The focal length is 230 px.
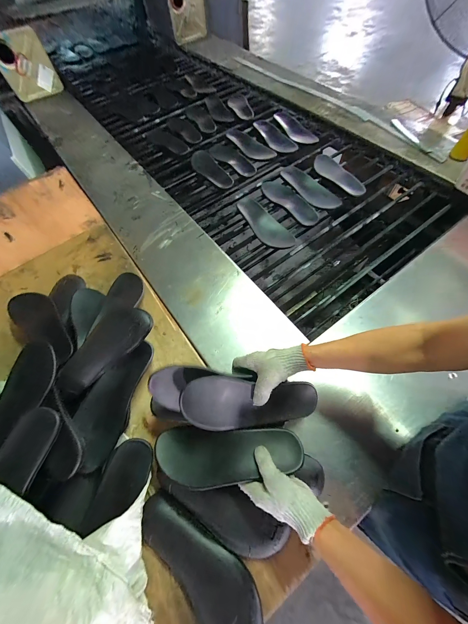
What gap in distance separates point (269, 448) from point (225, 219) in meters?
0.884

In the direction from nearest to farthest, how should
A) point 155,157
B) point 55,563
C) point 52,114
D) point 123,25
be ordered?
point 55,563 < point 155,157 < point 52,114 < point 123,25

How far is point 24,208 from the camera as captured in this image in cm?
65.1

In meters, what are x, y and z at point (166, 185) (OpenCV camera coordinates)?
(-0.292, -0.548, 0.987)

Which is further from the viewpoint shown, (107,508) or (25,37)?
(25,37)

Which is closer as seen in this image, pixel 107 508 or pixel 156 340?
pixel 107 508

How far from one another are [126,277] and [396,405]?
30.71 inches

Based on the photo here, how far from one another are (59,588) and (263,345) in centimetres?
52.3

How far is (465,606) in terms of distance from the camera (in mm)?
288

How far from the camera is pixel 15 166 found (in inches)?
33.71

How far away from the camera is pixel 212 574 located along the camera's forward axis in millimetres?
390

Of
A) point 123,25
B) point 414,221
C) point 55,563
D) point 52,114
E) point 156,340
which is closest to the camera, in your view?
point 55,563

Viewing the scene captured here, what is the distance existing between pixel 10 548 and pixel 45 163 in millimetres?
1805

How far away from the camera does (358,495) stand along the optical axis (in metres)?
0.433

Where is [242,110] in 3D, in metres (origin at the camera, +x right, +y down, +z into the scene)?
(0.040, -0.945, 1.071)

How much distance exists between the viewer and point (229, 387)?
420 mm

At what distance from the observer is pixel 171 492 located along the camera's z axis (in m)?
0.438

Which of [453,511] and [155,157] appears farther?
[155,157]

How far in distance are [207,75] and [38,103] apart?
36.40 inches

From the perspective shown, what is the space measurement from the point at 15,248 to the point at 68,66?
1662 mm

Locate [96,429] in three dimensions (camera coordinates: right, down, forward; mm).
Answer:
(-280, 238, 465)

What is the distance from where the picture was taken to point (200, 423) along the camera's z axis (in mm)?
403

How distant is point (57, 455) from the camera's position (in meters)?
0.404
